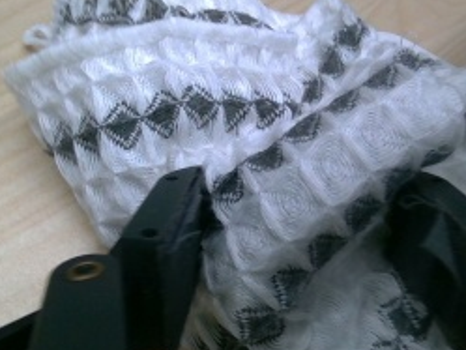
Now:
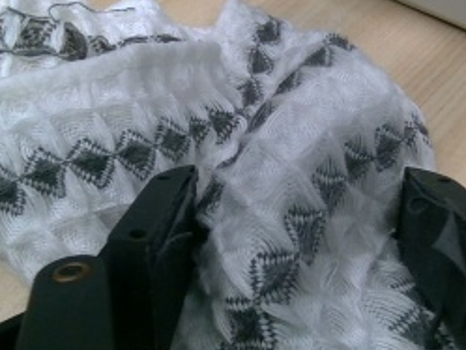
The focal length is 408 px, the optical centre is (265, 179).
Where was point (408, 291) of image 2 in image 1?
moved
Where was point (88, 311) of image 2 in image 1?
on the gripper
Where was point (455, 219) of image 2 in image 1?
on the gripper
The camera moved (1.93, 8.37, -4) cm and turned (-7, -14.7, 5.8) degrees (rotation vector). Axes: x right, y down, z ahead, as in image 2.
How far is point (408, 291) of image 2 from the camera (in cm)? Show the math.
Same point in image 1: it moved, so can't triangulate
Depth ≈ 8.8 cm
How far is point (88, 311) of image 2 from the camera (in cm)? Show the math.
Same point in image 1: it moves with the camera, so can't triangulate
Depth ≈ 5.5 cm
